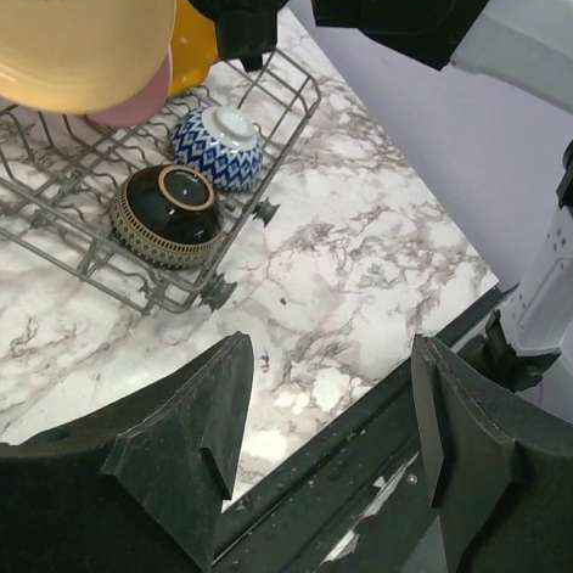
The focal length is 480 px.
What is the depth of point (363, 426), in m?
0.527
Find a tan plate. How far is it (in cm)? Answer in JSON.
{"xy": [59, 50], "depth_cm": 36.4}
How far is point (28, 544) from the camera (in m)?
0.051
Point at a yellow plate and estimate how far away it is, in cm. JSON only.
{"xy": [194, 43], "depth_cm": 53.1}
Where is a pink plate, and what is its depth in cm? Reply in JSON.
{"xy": [142, 105], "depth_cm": 48.1}
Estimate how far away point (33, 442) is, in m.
0.070
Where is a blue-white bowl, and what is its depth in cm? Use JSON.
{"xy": [215, 140], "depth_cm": 54.0}
